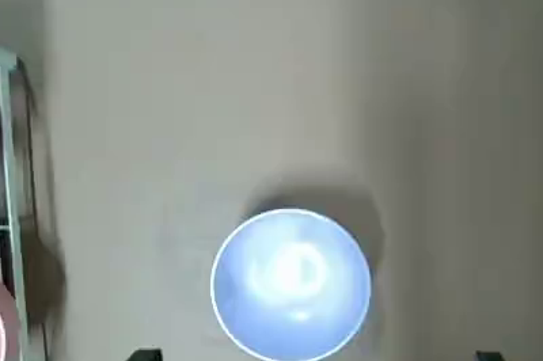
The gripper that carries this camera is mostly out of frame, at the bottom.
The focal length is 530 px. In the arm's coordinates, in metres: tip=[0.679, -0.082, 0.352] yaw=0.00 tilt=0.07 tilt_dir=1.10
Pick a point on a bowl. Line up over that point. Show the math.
Bowl: at (291, 276)
Where the gripper would land: (335, 223)
Gap right in the image ≈ -0.043 m
Gap up in the image ≈ -0.053 m
Image right, in the arm's axes = (cos(yaw), sin(yaw)) = (cos(0.00), sin(0.00)) = (1.000, 0.000)
Image up, in the arm's axes = (-sin(yaw), cos(yaw)) = (0.000, 1.000)
Move = gap right · image right + gap up · image up = -0.043 · (1.000, 0.000) + (-0.053) · (0.000, 1.000) = (-0.043, -0.053) m
Target = tip + move = (0.679, -0.082) + (-0.043, -0.053) = (0.636, -0.135) m
Distance to move = √((-0.043)² + (-0.053)²) = 0.068 m
Lined up before the move (within 0.02 m)? 0.068 ≥ 0.02, so no
